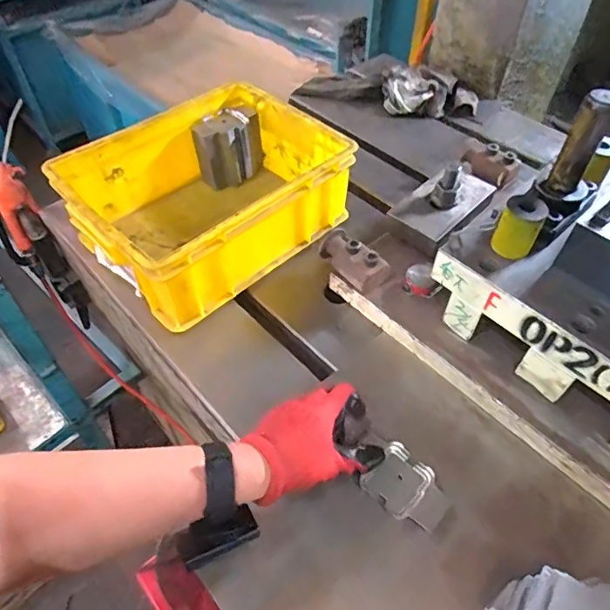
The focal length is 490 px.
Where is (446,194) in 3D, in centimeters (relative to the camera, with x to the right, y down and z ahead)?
(19.8, -15.4, 68.2)

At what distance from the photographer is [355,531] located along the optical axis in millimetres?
467

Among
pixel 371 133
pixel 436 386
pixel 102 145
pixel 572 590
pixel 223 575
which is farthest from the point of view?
pixel 371 133

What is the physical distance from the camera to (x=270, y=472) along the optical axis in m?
0.420

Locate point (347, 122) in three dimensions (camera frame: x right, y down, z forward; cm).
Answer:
(9.1, -39.5, 105.5)

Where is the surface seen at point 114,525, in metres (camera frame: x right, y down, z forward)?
(-0.140, 0.163, 0.359)

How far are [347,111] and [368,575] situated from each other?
924 millimetres

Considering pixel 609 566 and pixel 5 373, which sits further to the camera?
pixel 5 373

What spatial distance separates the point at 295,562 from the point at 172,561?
4.43 inches

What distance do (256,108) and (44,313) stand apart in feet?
3.896

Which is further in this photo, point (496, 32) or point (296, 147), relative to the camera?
point (496, 32)

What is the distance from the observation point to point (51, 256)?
3.046 feet

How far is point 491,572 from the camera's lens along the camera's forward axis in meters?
0.450

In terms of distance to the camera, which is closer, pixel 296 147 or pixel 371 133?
pixel 296 147

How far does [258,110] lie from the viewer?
82.8 cm

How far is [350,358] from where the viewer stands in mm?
626

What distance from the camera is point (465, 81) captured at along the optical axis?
1110 mm

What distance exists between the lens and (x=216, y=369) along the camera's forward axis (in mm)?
638

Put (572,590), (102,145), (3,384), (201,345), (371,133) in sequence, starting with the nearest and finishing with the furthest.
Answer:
(572,590)
(201,345)
(102,145)
(371,133)
(3,384)

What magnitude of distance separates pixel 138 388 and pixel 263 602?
2.508ft

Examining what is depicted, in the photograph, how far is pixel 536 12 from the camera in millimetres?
1055

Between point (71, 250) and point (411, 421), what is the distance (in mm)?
610

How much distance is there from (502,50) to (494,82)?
64 millimetres
